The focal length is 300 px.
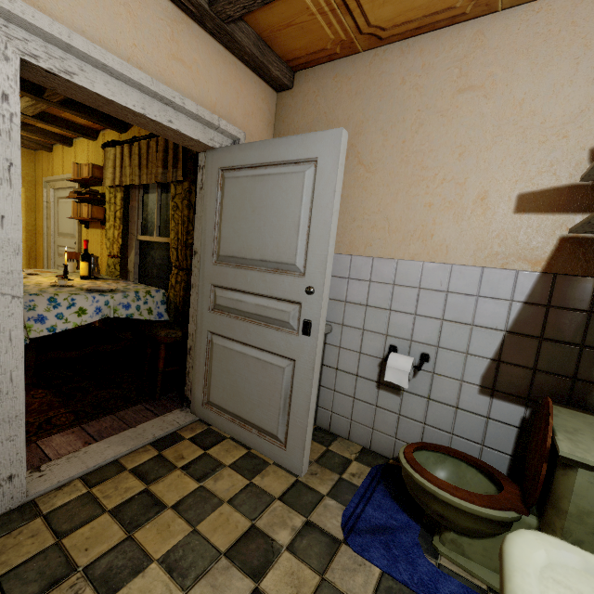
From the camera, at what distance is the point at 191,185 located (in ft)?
10.0

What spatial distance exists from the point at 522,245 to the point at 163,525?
96.7 inches

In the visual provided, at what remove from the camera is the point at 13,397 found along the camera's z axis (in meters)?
1.43

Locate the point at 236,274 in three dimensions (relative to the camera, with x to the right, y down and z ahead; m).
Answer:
(-0.43, -0.16, 2.11)

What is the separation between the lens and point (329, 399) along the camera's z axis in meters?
2.46

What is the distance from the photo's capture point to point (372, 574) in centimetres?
137

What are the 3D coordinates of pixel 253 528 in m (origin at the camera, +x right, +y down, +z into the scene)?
(-0.22, 1.20, 1.53)

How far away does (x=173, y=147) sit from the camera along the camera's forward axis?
3090 millimetres

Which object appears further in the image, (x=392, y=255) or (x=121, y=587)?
(x=392, y=255)

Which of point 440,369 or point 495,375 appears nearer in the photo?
point 495,375

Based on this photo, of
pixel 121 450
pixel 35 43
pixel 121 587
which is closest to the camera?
pixel 121 587

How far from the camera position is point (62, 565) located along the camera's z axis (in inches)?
49.9

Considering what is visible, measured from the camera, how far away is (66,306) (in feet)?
8.45

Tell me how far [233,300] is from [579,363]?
82.0 inches

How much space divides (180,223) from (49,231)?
416cm

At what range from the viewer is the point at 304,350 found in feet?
5.97

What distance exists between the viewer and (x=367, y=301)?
2244 mm

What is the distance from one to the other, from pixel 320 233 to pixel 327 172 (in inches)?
13.4

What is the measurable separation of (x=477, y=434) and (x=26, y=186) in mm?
8042

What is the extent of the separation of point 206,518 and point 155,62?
101 inches

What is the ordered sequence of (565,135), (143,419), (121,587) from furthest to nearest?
(143,419) → (565,135) → (121,587)

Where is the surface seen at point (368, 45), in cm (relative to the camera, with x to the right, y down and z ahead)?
(51, -177, 209)

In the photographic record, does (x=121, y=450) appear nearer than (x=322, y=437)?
Yes
